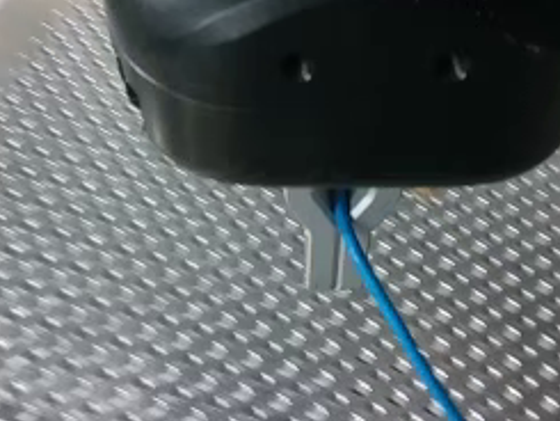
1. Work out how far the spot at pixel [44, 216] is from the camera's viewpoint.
42.8cm.
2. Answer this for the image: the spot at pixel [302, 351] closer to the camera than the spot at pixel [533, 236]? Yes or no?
Yes.
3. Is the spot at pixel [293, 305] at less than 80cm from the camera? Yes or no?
Yes.
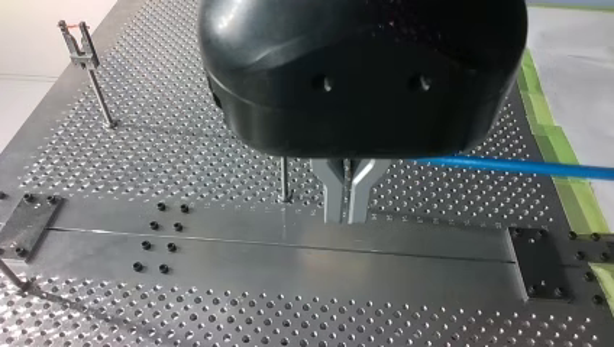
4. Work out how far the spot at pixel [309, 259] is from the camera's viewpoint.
52.6cm.
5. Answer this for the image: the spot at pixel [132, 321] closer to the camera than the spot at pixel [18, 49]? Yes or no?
Yes.
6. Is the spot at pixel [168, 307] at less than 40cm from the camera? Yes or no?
No.
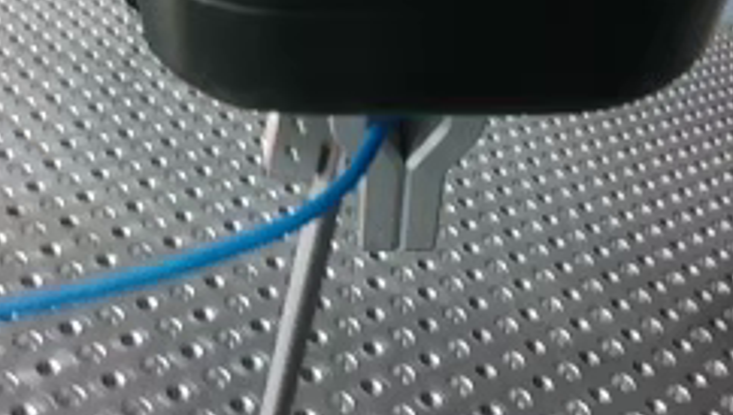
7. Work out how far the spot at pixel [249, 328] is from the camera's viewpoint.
31.5cm.
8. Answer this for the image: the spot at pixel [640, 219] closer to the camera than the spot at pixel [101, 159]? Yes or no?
No.
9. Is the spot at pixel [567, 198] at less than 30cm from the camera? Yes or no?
No.
